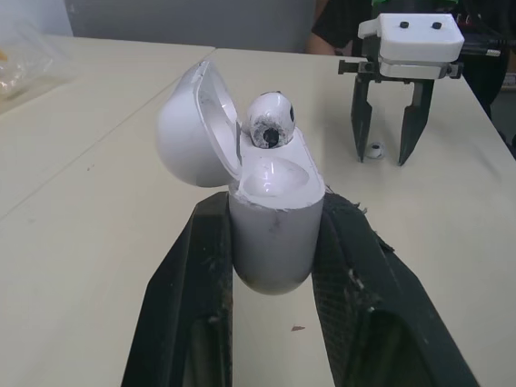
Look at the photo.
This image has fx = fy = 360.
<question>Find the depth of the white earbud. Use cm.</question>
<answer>8.5cm</answer>
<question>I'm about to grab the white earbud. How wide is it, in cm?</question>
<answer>1.1cm</answer>
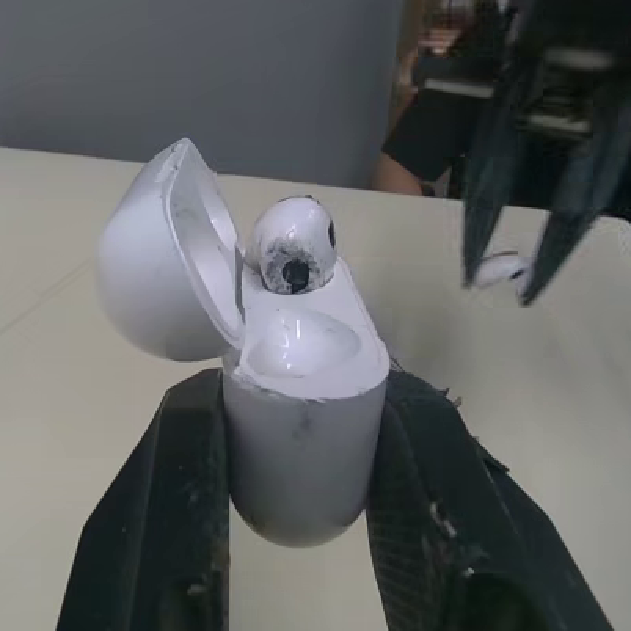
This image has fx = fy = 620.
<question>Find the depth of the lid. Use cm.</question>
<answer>7.0cm</answer>
